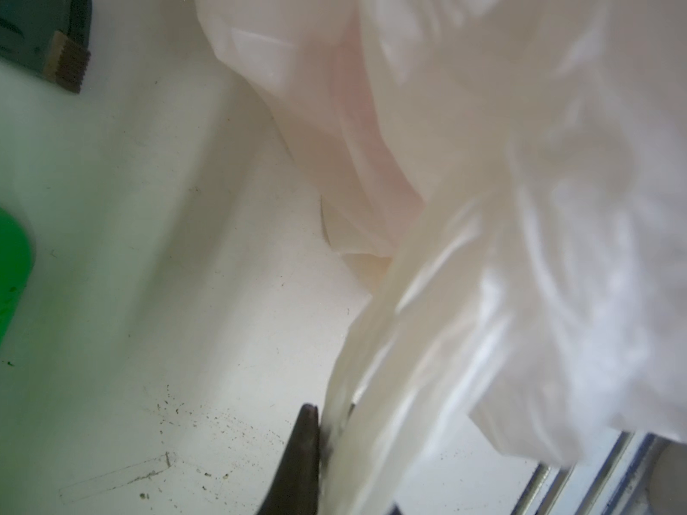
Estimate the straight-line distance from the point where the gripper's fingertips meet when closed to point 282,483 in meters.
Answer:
0.033

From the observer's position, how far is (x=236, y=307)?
0.661 feet

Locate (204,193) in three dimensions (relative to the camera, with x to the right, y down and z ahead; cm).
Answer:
(-9.6, -4.1, 19.2)

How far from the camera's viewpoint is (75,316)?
19.2 centimetres

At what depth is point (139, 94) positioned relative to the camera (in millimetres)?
183

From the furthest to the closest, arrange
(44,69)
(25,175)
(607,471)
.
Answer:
(607,471), (25,175), (44,69)

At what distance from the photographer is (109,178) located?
0.186 m

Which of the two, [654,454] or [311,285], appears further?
[654,454]

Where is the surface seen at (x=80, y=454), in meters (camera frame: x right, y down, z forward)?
(-0.194, 0.135, 0.201)

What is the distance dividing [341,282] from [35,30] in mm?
229

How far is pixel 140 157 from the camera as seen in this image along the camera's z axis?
0.187 metres

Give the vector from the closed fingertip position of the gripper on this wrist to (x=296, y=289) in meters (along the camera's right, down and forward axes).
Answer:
(-0.029, -0.029, 0.110)

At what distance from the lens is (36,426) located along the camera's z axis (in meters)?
0.197

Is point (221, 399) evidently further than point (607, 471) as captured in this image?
No

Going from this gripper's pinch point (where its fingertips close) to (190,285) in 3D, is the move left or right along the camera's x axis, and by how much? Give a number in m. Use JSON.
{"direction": "left", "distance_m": 0.103}

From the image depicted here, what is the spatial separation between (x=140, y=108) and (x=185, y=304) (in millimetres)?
126

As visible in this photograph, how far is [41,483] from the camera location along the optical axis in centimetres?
20.1

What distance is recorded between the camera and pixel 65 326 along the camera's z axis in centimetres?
19.2

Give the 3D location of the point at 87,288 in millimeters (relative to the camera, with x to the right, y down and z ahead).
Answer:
(-179, 20, 191)

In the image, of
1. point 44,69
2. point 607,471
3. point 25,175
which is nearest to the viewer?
point 44,69

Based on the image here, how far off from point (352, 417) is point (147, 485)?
0.234 meters

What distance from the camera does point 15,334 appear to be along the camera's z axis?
7.46 inches

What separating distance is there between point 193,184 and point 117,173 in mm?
51

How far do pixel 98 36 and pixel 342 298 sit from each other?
0.744 ft

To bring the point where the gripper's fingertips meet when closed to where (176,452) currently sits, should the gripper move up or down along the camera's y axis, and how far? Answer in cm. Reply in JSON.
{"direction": "down", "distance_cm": 8.5}

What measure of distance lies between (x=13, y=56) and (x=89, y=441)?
24.0 centimetres
